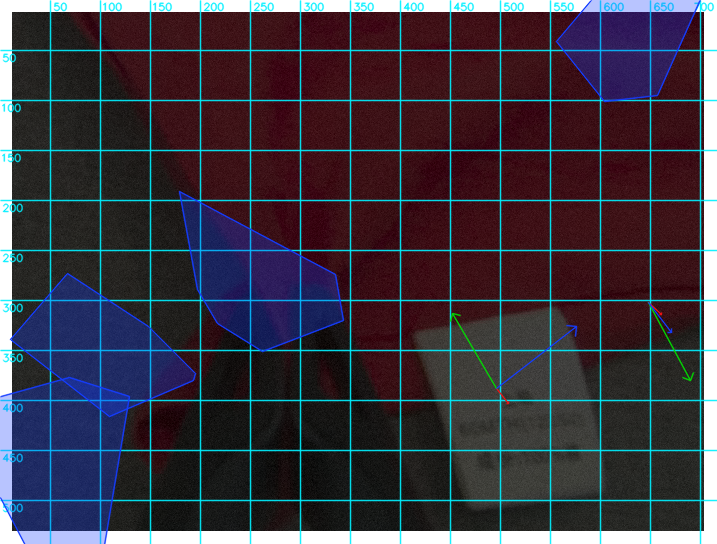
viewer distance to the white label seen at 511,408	11.8 centimetres.
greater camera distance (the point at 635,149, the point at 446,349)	The point at 635,149.
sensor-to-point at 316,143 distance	14.3 centimetres.
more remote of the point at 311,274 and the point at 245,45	The point at 245,45.
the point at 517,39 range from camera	17.7 centimetres.
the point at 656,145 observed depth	16.9 centimetres.
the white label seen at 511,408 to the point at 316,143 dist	6.1 centimetres.
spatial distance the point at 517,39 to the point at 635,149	3.7 centimetres.
